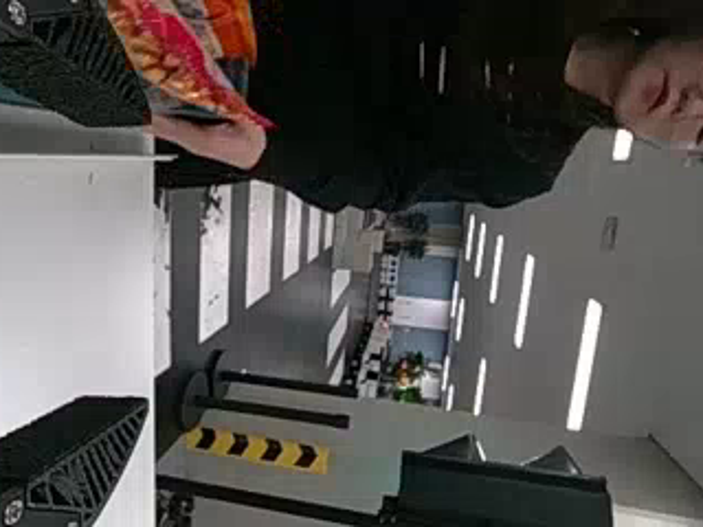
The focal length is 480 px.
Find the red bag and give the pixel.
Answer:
(174, 55)

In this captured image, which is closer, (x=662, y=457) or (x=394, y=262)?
(x=662, y=457)

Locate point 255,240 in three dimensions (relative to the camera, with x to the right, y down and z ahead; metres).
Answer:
(-0.703, -0.170, 3.461)

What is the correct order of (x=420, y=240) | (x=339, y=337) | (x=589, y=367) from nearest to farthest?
(x=589, y=367) < (x=339, y=337) < (x=420, y=240)

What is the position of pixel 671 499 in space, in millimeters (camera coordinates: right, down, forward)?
(1568, 1164, 2412)

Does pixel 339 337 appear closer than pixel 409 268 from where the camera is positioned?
Yes

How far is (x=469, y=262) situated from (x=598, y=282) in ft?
27.175

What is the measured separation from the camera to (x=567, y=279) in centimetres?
486.6

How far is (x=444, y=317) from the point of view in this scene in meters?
15.493

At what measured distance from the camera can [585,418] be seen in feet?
13.278

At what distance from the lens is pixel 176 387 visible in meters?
2.450

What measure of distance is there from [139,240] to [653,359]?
10.986ft

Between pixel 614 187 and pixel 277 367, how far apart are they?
10.806ft

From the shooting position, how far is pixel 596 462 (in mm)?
2690

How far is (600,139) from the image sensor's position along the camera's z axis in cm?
437.9

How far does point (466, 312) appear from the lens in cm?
1168.2

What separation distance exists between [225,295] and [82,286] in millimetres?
2469

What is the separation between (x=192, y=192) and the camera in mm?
2407
